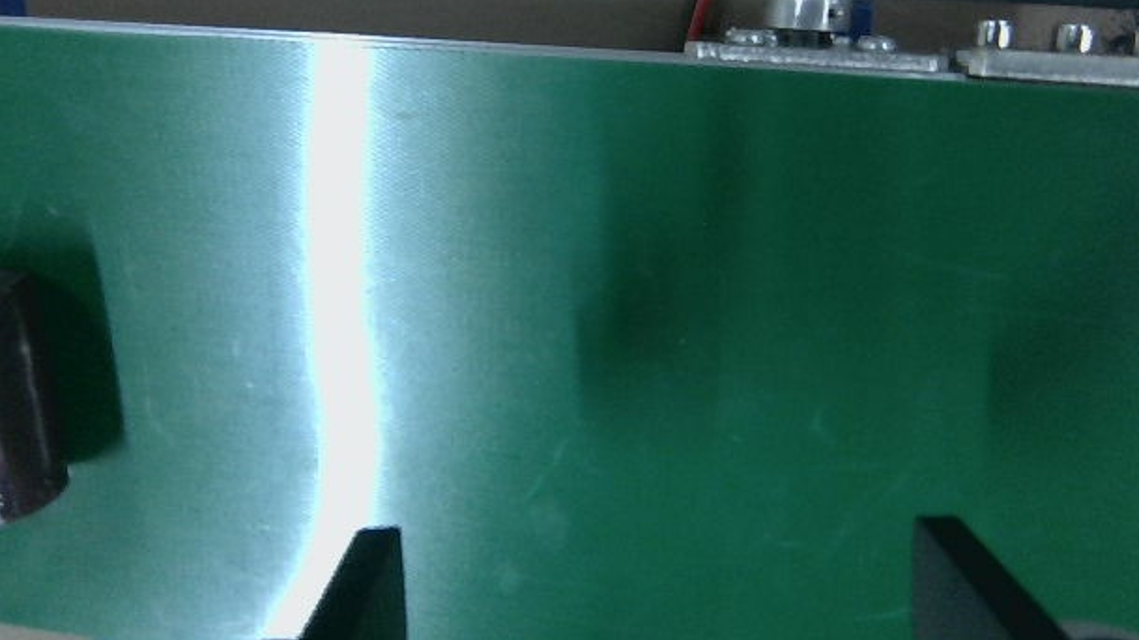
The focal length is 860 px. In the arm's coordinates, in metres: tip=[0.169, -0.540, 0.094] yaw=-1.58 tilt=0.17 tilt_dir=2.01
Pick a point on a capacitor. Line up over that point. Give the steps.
Capacitor: at (23, 392)
Where the gripper would land: (663, 477)
Offset right in the image ≈ -0.137 m
Offset up in the image ≈ 0.020 m
Image right, in the arm's axes = (cos(yaw), sin(yaw)) = (cos(-1.58), sin(-1.58)) = (-0.009, -1.000)
Image up, in the arm's axes = (-sin(yaw), cos(yaw)) = (1.000, -0.009)
Move = offset right × image right + offset up × image up = -0.137 × (-0.009, -1.000) + 0.020 × (1.000, -0.009) = (0.021, 0.137) m
New position = tip + move = (0.169, -0.540) + (0.021, 0.137) = (0.190, -0.403) m
Distance to move = √(0.021² + 0.137²) = 0.139 m
Lined up before moving (within 0.02 m)? 0.139 ≥ 0.02, so no
